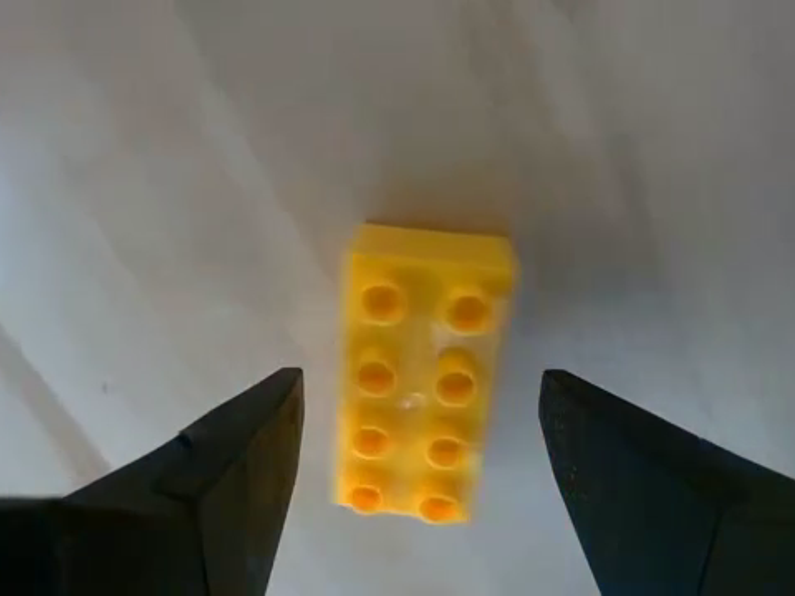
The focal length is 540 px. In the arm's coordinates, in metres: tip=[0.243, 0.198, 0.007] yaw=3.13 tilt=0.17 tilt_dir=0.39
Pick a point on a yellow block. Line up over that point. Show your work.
Yellow block: pixel (429, 280)
Spot straight below the gripper: (432, 396)
Error right in the image ≈ -0.001 m
Error up in the image ≈ 0.026 m
Image right, in the arm's axes = (cos(yaw), sin(yaw)) = (cos(3.13), sin(3.13)) = (-1.000, 0.012)
Image up, in the arm's axes = (-sin(yaw), cos(yaw)) = (-0.012, -1.000)
Move = error right × image right + error up × image up = -0.001 × (-1.000, 0.012) + 0.026 × (-0.012, -1.000) = (0.001, -0.026) m
New position = tip + move = (0.243, 0.198) + (0.001, -0.026) = (0.244, 0.172) m
Length of the move = √(0.001² + (-0.026)²) = 0.026 m
Lined up to begin with (within 0.02 m)? 0.026 ≥ 0.02, so no
